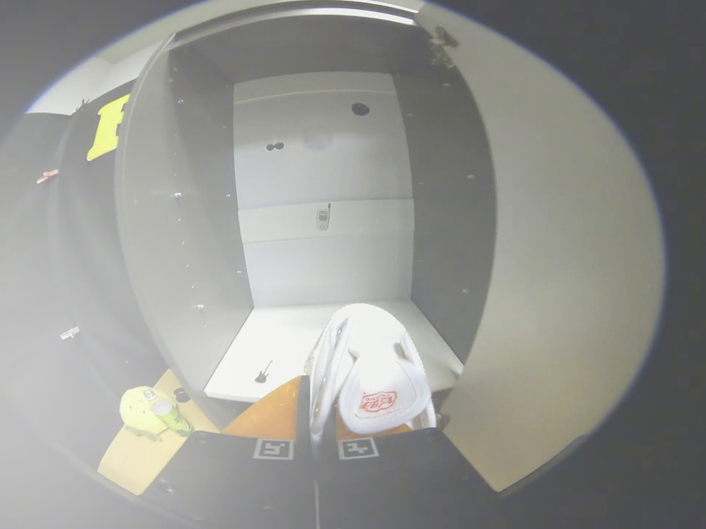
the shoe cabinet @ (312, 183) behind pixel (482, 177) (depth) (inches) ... 8
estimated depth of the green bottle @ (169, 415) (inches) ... 12
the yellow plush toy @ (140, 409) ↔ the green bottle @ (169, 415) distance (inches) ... 5
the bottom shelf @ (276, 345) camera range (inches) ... 14
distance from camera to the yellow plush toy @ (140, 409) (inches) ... 12
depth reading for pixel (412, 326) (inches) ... 16
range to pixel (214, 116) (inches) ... 12
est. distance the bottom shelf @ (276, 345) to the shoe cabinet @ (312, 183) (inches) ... 13
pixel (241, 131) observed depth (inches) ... 15
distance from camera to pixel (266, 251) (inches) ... 18
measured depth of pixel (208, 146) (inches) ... 12
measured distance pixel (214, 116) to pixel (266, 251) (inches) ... 13
